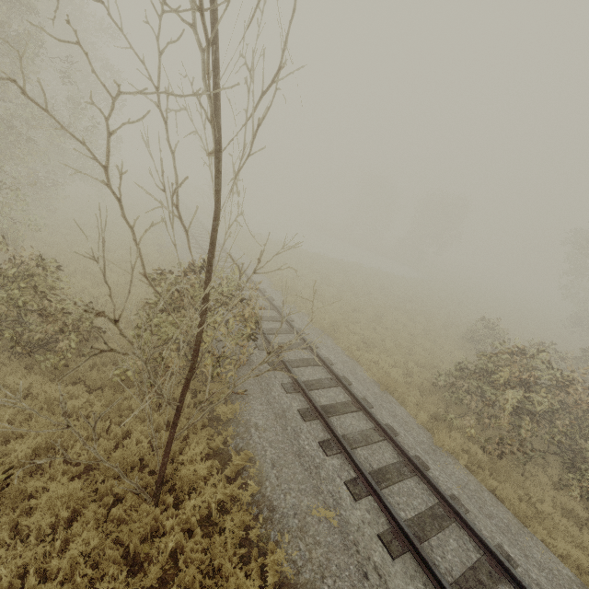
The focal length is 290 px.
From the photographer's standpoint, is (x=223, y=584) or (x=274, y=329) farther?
(x=274, y=329)

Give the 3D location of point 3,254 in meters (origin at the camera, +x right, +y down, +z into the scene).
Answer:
(-10.78, -1.48, 10.90)

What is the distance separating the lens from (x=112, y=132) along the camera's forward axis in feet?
8.79

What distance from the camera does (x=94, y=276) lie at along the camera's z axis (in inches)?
496

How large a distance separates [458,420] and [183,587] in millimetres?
8945

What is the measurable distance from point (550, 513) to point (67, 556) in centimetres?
1021

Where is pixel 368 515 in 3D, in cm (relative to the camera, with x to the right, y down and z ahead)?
(143, 428, 570)

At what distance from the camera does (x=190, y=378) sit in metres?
4.33

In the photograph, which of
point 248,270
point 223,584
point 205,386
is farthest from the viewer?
point 248,270

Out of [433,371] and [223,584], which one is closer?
[223,584]

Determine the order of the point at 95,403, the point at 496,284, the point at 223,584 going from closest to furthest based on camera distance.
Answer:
the point at 223,584 → the point at 95,403 → the point at 496,284

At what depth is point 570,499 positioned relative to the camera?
779 centimetres

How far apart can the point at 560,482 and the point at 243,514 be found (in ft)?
30.4

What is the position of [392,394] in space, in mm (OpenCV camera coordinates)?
(3552, 3618, 10672)

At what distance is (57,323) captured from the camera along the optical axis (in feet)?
22.5

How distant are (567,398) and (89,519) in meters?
12.8

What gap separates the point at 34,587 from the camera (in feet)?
13.0

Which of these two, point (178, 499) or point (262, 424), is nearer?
point (178, 499)

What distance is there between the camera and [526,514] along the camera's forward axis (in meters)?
7.02

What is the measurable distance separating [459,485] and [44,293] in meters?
10.5
